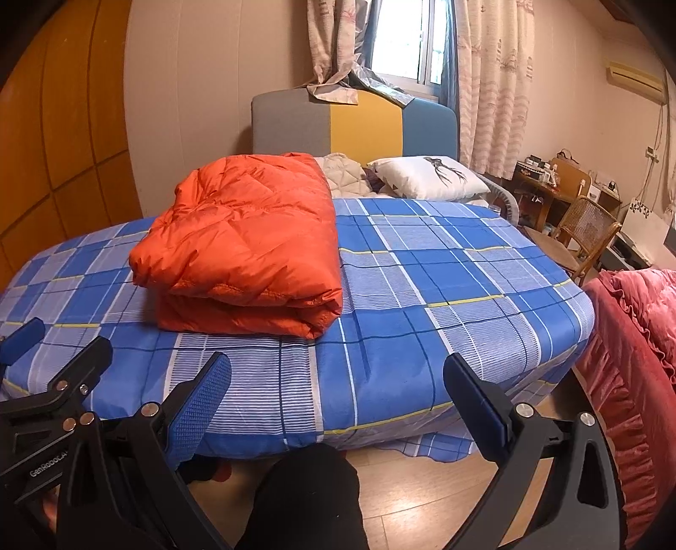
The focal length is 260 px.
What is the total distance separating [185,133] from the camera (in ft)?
3.926

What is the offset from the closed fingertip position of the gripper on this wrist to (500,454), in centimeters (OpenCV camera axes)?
(4.6, 1.4, -7.5)

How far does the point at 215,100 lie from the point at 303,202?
141.0 cm

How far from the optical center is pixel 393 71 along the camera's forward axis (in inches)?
48.03

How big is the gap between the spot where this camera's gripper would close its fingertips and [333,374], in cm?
15.8

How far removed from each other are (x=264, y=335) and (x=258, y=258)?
0.349 ft

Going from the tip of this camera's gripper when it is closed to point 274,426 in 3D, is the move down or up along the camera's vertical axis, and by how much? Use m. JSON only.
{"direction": "down", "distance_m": 0.110}

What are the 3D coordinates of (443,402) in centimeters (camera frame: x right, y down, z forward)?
(12.6, 14.2, 27.6)

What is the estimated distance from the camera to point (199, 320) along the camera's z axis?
0.937ft

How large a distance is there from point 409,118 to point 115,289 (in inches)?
55.81

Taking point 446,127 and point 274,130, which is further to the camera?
point 446,127

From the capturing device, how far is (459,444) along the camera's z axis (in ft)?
2.118

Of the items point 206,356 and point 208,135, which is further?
point 208,135

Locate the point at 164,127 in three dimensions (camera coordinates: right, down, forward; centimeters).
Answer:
(-107.8, -96.7, 113.3)

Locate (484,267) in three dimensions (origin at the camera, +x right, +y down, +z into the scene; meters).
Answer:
(0.296, -0.034, 0.473)

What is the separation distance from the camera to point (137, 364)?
0.252 m

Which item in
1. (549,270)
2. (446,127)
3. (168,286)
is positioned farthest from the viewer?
(446,127)

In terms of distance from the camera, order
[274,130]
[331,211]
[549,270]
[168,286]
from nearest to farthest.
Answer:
[168,286] → [331,211] → [549,270] → [274,130]

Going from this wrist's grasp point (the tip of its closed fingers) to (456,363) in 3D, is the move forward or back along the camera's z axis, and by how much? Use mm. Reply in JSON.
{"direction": "back", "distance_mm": 34}

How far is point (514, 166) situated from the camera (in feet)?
4.668

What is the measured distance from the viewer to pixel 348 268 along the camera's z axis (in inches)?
17.22

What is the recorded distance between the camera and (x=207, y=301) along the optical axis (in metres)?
0.272

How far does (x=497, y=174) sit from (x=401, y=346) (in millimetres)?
1750

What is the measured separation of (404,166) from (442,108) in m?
0.641

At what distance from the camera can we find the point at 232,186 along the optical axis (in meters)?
0.320

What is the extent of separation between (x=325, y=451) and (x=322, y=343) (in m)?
0.131
